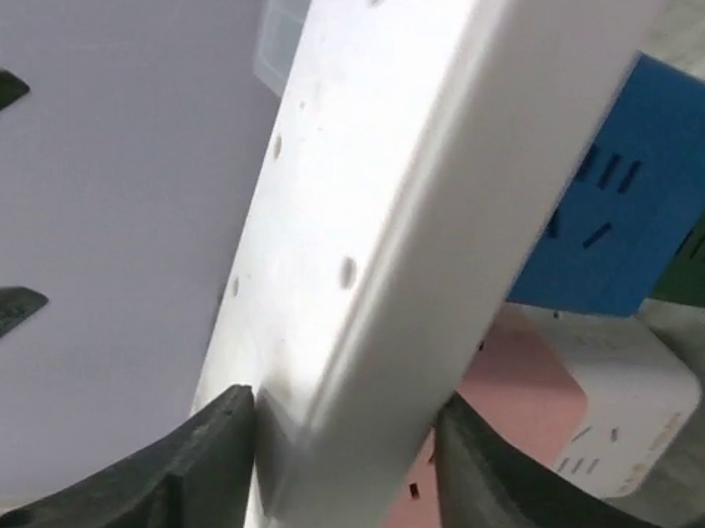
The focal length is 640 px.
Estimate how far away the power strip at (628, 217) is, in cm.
15.0
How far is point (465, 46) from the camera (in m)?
0.090
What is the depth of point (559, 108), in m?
0.096
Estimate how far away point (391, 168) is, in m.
0.105
